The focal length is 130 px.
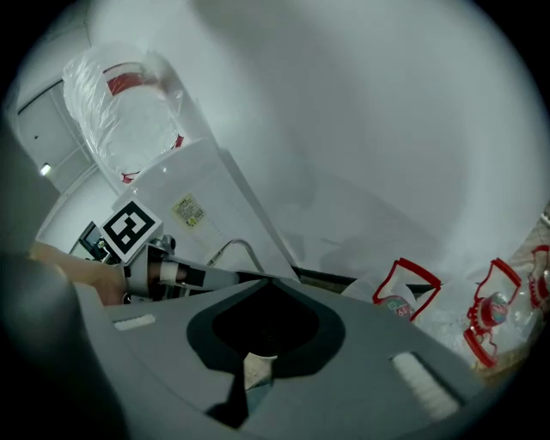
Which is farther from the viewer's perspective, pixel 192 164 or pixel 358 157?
pixel 192 164

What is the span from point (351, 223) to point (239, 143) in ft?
1.193

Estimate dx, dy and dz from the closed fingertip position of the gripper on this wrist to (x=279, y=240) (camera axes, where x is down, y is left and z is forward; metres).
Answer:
(0.043, -0.026, 0.453)

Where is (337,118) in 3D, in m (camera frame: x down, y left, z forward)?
(-0.169, -0.104, 0.175)

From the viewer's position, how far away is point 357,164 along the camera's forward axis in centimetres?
21.6

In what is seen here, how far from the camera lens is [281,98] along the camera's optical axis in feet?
0.610

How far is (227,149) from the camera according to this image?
0.328 meters

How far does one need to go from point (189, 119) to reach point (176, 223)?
281 mm

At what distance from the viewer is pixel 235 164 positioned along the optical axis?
355 millimetres

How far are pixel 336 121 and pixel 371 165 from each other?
0.104 metres

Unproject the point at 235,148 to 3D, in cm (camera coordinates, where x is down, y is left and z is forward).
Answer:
(-18.6, 10.7, 31.4)

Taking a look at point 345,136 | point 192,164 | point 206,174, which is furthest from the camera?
point 206,174

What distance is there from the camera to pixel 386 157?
7.03 inches

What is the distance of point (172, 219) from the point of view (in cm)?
23.9

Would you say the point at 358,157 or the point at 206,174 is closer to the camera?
the point at 358,157

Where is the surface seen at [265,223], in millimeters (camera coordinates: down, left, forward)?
(22, 38, 483)

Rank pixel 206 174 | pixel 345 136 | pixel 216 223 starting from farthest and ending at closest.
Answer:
pixel 216 223
pixel 206 174
pixel 345 136

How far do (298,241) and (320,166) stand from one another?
0.332 metres

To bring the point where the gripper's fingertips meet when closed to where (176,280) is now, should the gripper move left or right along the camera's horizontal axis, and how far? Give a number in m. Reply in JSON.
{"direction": "left", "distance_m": 0.108}

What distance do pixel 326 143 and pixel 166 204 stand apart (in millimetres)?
345

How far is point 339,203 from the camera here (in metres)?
0.299

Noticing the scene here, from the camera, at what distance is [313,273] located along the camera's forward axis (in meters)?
0.672

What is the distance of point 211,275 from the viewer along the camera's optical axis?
0.146 metres

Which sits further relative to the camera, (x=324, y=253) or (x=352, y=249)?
(x=324, y=253)

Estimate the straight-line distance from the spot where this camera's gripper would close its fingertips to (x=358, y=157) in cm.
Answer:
25.3

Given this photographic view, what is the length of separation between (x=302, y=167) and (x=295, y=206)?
13.0 cm

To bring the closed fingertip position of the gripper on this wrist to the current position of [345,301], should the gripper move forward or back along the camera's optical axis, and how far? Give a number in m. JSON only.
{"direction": "back", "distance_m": 0.041}
